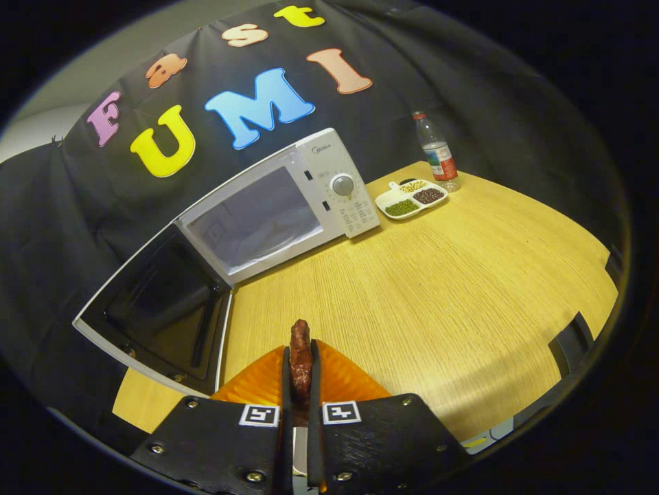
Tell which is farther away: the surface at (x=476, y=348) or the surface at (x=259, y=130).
the surface at (x=259, y=130)
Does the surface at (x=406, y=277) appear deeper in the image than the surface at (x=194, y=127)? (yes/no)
no
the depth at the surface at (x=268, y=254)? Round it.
0.49 m
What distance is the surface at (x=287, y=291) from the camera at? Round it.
0.41 m
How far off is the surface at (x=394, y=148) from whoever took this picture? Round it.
0.76 m
